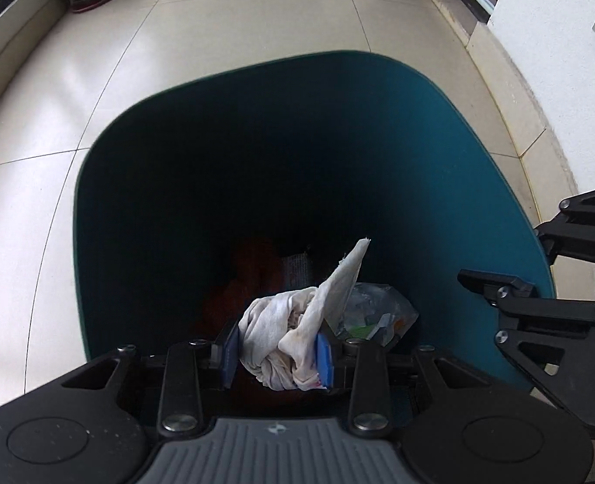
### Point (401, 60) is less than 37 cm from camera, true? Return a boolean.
False

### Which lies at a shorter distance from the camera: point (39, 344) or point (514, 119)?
Point (39, 344).

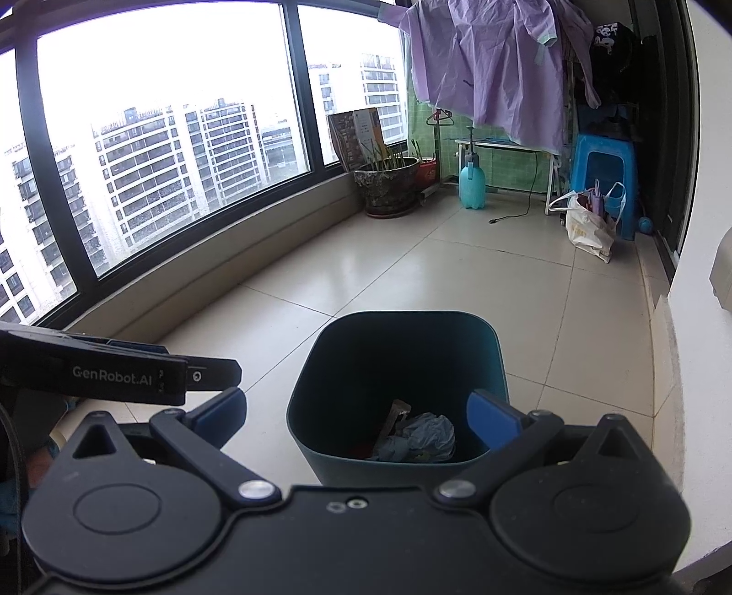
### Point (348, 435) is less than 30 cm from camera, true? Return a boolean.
False

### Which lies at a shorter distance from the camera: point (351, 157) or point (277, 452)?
Point (277, 452).

